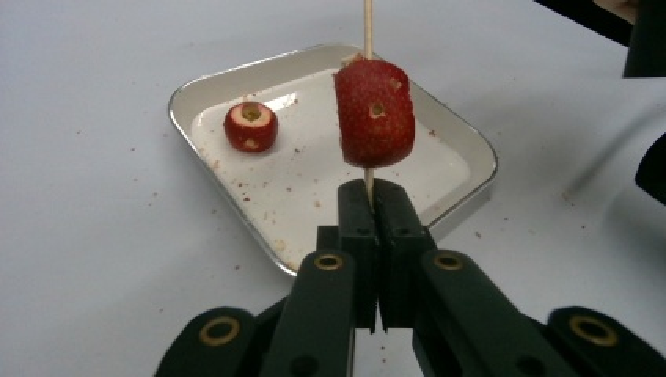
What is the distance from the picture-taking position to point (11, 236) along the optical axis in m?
0.145

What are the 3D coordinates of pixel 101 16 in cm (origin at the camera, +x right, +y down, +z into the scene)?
(-17.6, -13.1, 25.7)

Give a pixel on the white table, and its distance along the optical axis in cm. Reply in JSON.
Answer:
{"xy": [95, 195], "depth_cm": 16.3}

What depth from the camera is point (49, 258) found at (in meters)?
0.142

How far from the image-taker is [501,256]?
0.179m

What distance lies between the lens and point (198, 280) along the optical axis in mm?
146

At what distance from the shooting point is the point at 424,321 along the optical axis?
7.1 centimetres

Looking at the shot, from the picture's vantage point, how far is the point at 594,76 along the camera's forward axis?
327mm

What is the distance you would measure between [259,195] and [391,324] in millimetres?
113

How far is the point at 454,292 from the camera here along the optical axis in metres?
0.060

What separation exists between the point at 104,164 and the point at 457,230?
0.190 m

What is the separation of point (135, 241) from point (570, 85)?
36.3 cm

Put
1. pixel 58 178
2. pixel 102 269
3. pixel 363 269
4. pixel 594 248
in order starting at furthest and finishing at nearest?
pixel 594 248 > pixel 58 178 > pixel 102 269 > pixel 363 269

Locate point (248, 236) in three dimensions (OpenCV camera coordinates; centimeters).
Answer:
(-4.0, 2.3, 16.3)

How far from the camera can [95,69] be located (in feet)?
0.718

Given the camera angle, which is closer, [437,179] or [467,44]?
[437,179]

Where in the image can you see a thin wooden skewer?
(366,24)

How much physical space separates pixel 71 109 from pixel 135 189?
2.95 inches

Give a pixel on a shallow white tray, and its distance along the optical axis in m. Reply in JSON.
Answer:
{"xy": [472, 148], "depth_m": 0.213}

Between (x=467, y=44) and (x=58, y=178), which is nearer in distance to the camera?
(x=58, y=178)
